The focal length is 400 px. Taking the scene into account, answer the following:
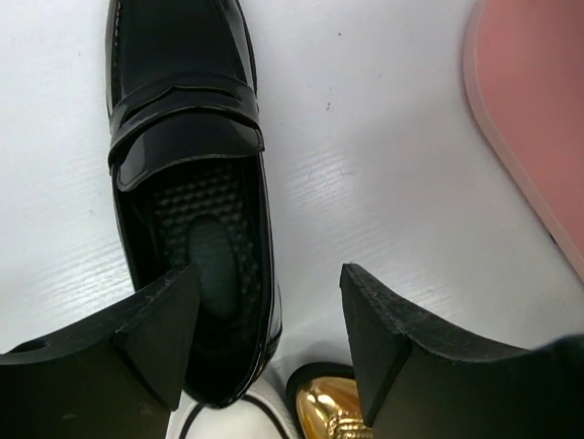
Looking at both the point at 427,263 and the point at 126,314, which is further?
the point at 427,263

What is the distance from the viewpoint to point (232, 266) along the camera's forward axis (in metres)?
0.238

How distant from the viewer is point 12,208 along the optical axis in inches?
10.48

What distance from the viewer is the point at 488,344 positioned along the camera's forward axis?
7.3 centimetres

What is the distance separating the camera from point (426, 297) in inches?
11.53

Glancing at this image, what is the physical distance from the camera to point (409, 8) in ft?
0.947

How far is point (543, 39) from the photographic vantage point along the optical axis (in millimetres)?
265

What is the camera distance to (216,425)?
240mm

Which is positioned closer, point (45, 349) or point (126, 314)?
point (45, 349)

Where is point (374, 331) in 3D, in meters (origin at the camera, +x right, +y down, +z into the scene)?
(0.019, 0.026, 0.091)

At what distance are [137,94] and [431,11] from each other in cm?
22.0

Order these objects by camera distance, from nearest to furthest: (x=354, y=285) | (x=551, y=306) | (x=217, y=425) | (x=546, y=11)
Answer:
(x=354, y=285) < (x=217, y=425) < (x=546, y=11) < (x=551, y=306)

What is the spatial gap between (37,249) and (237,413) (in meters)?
0.175

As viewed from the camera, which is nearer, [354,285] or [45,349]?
[45,349]

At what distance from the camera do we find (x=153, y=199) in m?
0.232

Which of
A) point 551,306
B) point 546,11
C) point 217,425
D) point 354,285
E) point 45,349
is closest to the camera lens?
point 45,349

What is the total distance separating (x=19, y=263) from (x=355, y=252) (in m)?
0.235

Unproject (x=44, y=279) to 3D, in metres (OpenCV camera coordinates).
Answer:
(-0.172, 0.041, 0.269)

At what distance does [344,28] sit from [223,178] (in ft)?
0.475

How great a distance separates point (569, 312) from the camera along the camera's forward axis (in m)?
0.303

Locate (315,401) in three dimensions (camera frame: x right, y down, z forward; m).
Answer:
(0.014, 0.112, 0.241)

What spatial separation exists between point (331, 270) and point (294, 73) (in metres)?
0.142

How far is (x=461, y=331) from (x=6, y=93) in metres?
0.313
